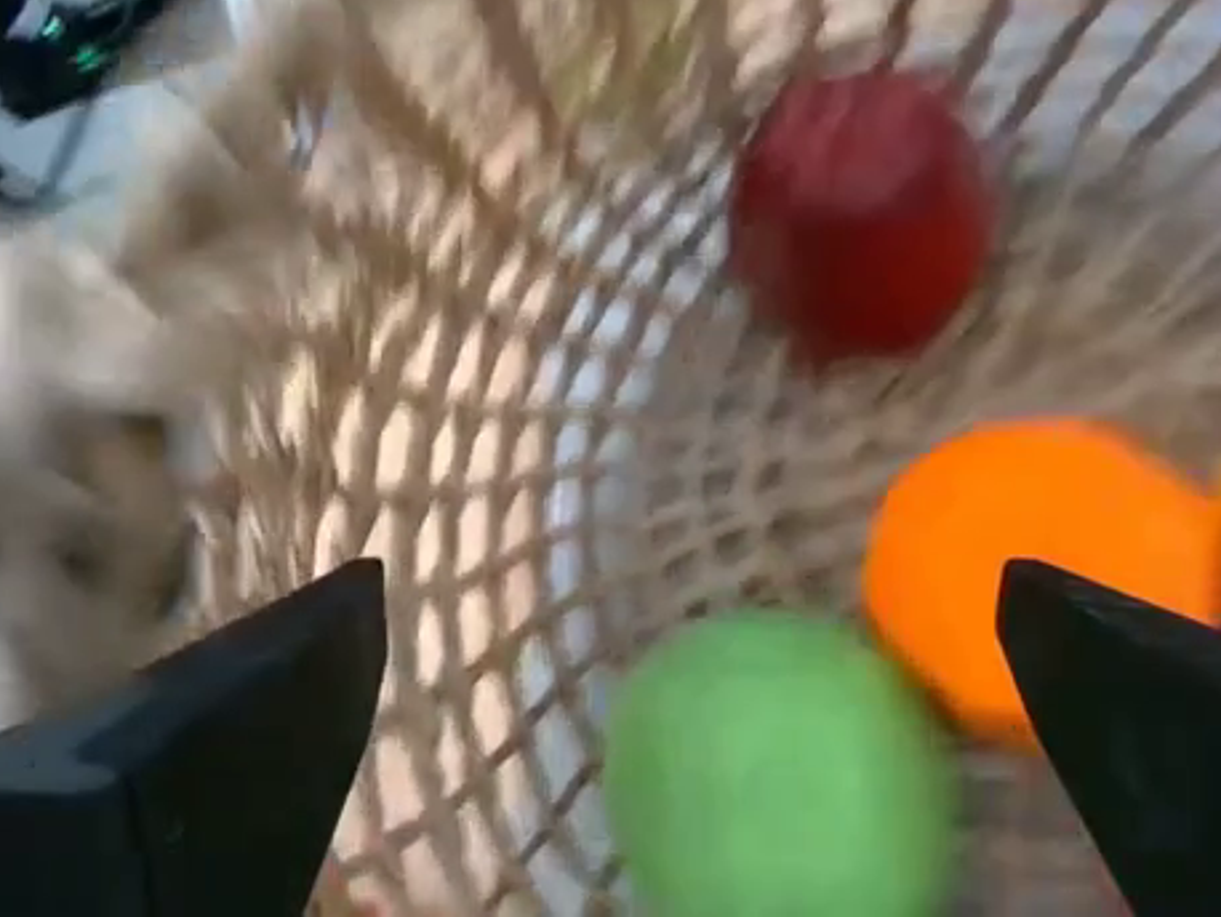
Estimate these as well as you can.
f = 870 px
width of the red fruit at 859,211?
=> The red fruit at 859,211: about 6.8 cm.
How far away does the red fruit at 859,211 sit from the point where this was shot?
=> Approximately 21.4 cm.
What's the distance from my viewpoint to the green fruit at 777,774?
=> 17.2 cm from the camera.
